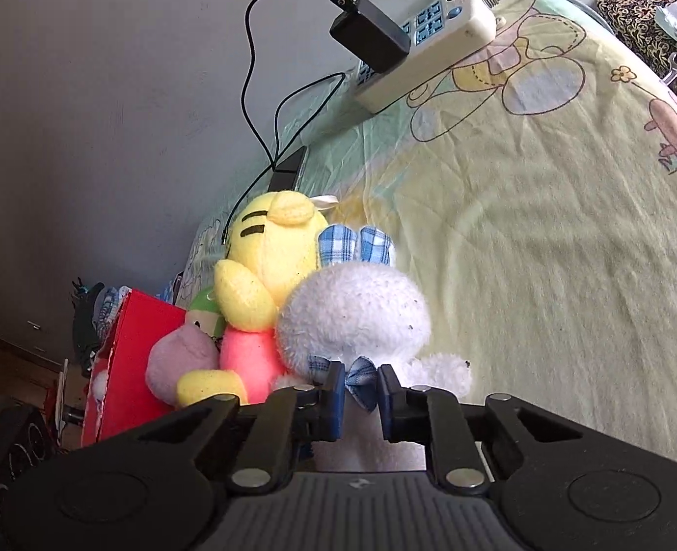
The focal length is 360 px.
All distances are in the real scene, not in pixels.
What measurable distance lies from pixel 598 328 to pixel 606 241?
0.136 feet

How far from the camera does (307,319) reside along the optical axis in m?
0.154

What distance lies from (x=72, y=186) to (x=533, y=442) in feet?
3.104

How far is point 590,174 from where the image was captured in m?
0.153

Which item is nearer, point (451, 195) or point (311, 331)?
point (311, 331)

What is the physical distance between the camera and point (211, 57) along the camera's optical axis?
467mm

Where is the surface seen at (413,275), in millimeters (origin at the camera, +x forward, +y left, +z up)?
(229, -47, 0)

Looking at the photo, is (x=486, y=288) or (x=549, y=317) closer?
(x=549, y=317)

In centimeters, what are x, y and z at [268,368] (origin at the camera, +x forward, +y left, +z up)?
(20.3, 4.0, -5.3)

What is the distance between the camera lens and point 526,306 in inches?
6.33

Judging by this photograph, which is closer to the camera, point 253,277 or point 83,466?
point 83,466

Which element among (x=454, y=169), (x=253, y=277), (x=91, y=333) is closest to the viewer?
(x=253, y=277)

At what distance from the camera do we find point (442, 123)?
26.5 cm

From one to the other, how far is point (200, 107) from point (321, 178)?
12.87 inches

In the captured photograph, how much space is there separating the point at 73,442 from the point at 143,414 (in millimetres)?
1263

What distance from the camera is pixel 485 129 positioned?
225 mm

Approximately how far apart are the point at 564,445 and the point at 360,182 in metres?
0.290

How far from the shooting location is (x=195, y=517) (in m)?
0.045

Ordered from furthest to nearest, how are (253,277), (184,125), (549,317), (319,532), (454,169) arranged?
(184,125) → (454,169) → (253,277) → (549,317) → (319,532)

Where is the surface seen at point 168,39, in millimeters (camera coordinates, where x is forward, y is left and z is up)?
(432, 265, 358)

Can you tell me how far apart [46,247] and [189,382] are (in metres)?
1.105

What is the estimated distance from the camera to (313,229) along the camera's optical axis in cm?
24.3

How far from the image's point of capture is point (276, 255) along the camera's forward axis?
0.221 m
